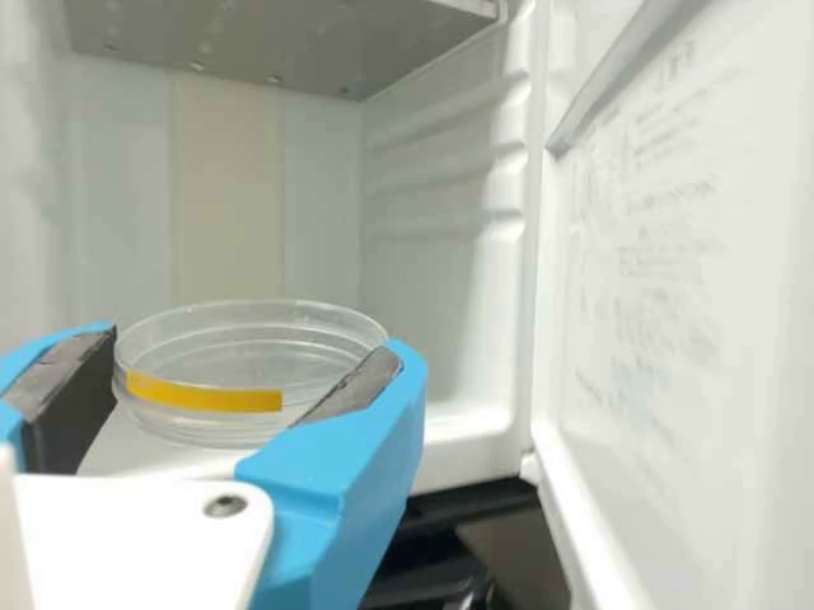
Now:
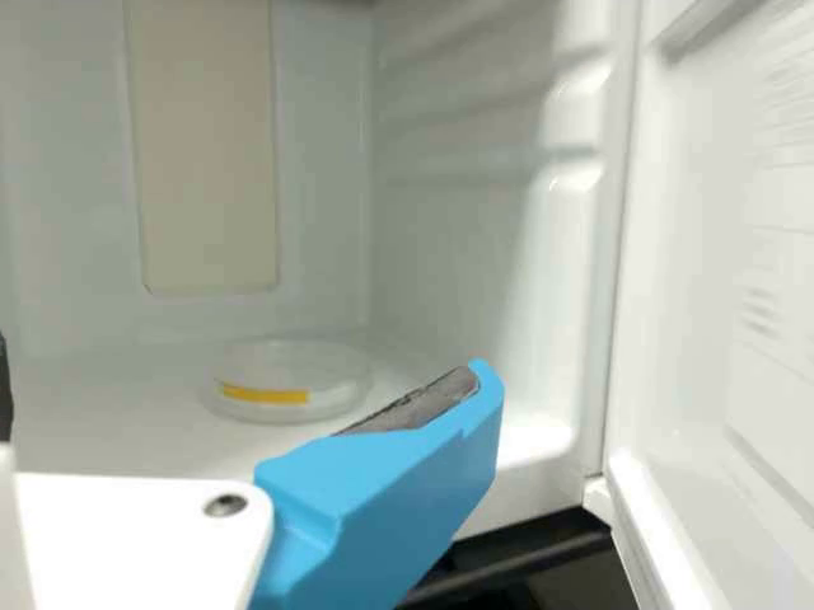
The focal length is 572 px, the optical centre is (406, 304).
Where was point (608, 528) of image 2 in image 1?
[535, 487]
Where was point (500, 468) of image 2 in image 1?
[455, 439]
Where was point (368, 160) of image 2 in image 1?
[357, 220]
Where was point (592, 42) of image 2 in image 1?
[515, 140]
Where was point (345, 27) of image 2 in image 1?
[340, 118]
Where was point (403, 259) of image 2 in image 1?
[386, 298]
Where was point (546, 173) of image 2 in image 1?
[488, 229]
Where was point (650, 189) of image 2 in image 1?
[555, 239]
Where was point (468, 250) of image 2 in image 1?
[436, 288]
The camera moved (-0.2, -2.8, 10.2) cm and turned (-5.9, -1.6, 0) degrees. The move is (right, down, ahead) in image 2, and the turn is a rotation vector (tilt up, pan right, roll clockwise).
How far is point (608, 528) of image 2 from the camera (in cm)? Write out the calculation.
Match in image 1: (535, 487)
Lens distortion: small
With the camera's turn undone = (535, 487) rotated by (5.9, 1.6, 0) degrees = (548, 425)
Disparity in y = 425 - 528 = -103 px
Pixels from centre = 425 - 304 = 121 px
Depth = (focal length * move down - pixels from centre * move ahead) / disparity = (572 * (-2.8) - 121 * 10.2) / (-103) = (-1601.6 - 1234.2) / (-103) = -2835.8 / (-103) = 27.5 cm
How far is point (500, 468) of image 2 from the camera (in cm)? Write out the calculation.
Match in image 1: (455, 439)
Lens distortion: small
With the camera's turn undone = (455, 439) rotated by (5.9, 1.6, 0) degrees = (470, 378)
Disparity in y = 378 - 468 = -90 px
Pixels from centre = 378 - 304 = 74 px
Depth = (focal length * move down - pixels from centre * move ahead) / disparity = (572 * (-2.8) - 74 * 10.2) / (-90) = (-1601.6 - 754.8) / (-90) = -2356.4 / (-90) = 26.2 cm
